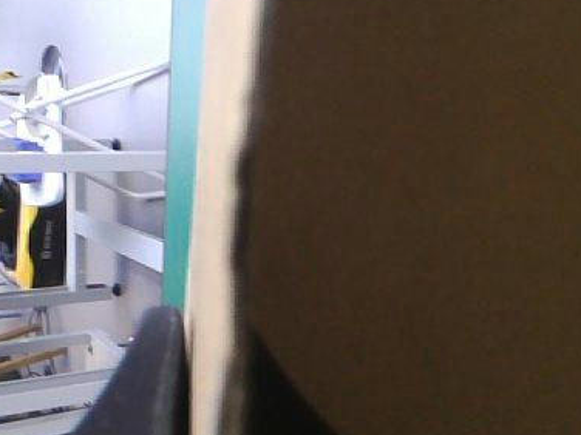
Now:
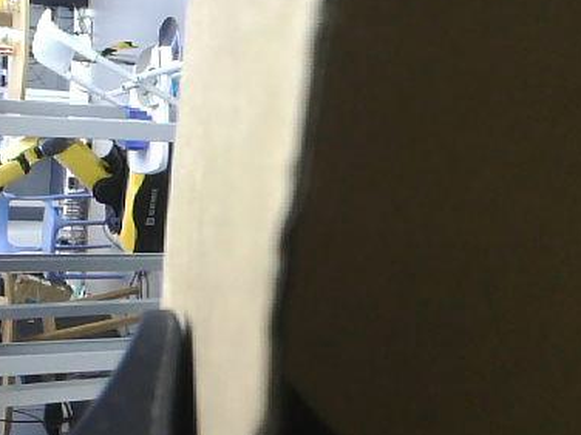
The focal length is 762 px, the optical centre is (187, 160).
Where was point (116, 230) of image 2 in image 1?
[11, 266]
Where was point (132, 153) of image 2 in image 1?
[24, 186]
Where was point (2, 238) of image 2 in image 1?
out of view
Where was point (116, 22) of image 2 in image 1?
out of view
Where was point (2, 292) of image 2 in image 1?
out of view
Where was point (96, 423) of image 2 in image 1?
on the gripper
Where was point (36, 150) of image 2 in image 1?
out of view
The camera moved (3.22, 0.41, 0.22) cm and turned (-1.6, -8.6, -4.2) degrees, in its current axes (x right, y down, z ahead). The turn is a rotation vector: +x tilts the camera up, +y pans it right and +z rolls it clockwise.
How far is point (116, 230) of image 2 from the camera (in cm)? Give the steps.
In image 1: (11, 266)
Lens distortion: small
With the camera's turn undone = (11, 266) rotated by (1.6, 8.6, 4.2) degrees = (122, 233)
Disparity in x = 122 - 116 = 6 px, too small to triangulate
Estimated depth ~ 375.2 cm
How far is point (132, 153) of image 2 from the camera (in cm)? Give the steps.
In image 1: (24, 186)
Lens distortion: small
With the camera's turn undone = (24, 186) rotated by (1.6, 8.6, 4.2) degrees = (140, 157)
Disparity in x = 140 - 132 = 8 px, too small to triangulate
Estimated depth ~ 337.8 cm
